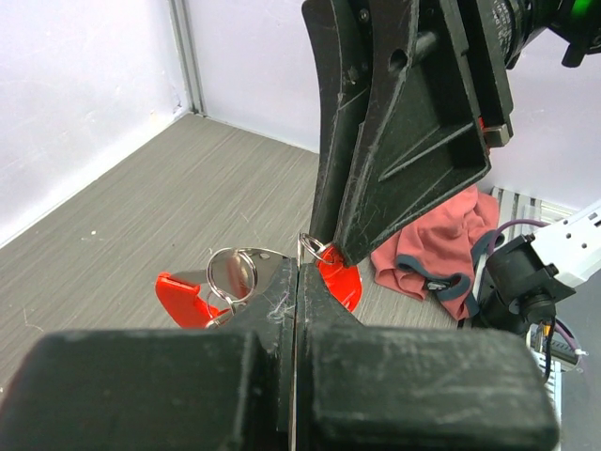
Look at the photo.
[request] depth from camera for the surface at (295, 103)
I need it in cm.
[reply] 80.9 cm
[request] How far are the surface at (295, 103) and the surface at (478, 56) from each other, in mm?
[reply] 697 mm
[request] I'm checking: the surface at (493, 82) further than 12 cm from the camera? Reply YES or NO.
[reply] YES
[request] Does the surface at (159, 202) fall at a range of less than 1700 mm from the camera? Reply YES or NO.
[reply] YES
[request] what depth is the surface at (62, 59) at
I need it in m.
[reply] 0.608 m
